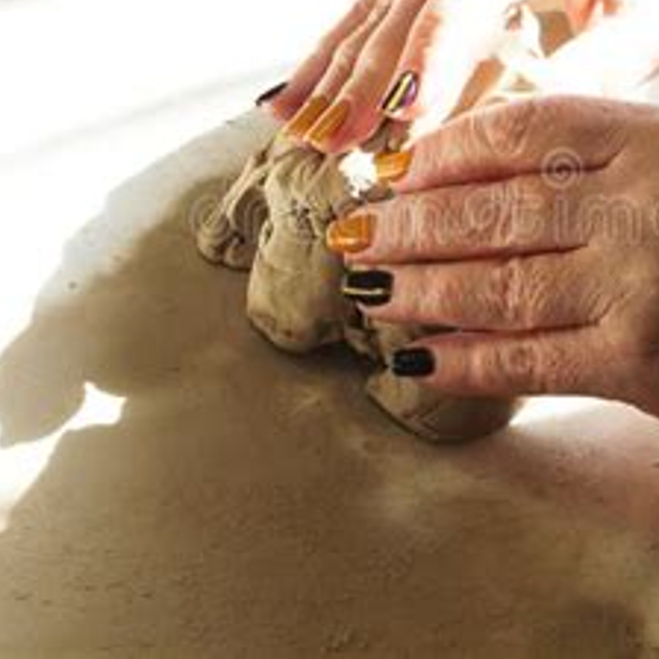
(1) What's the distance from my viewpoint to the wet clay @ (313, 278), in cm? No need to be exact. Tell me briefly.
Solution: Approximately 55 cm.
